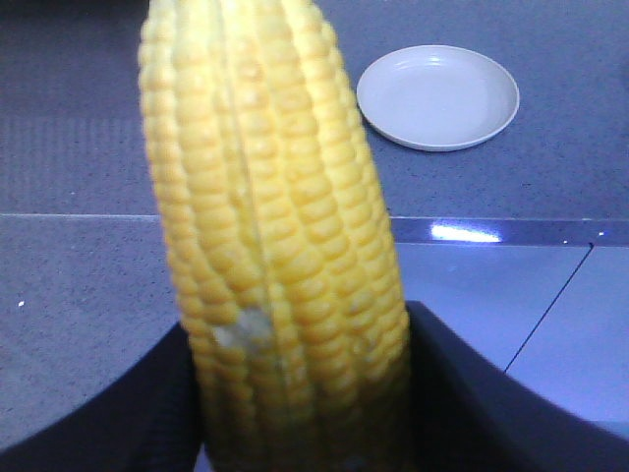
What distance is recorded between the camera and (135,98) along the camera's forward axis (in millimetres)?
668

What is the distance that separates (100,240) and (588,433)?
549mm

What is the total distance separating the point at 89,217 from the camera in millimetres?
569

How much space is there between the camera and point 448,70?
0.695m

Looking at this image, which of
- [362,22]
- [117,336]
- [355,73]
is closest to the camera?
[117,336]

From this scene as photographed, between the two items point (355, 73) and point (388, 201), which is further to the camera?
point (355, 73)

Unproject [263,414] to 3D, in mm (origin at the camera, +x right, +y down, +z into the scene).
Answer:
(-7, 38, 94)

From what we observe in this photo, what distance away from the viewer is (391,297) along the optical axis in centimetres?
9.9

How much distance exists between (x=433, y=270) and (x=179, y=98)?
594mm

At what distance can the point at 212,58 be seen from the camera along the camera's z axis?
0.084 meters

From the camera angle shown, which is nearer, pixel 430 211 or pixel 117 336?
pixel 117 336

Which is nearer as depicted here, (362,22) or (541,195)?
(541,195)

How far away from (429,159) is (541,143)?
139 mm

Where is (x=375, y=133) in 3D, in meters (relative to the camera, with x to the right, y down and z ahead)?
(0.097, -0.104, 0.636)

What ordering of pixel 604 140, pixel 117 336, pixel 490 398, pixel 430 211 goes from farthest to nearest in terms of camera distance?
pixel 604 140 > pixel 430 211 > pixel 117 336 > pixel 490 398

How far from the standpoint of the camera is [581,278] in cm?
63.7

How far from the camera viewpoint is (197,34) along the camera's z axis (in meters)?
0.084

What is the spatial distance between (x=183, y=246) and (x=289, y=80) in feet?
0.118

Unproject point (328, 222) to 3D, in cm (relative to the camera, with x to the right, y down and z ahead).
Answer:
(0.5, 0.2, 8.9)

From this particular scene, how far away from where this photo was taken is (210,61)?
84 millimetres

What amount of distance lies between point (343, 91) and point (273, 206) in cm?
2.7

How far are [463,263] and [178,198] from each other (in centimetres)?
58.2

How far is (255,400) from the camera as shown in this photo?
0.093 m
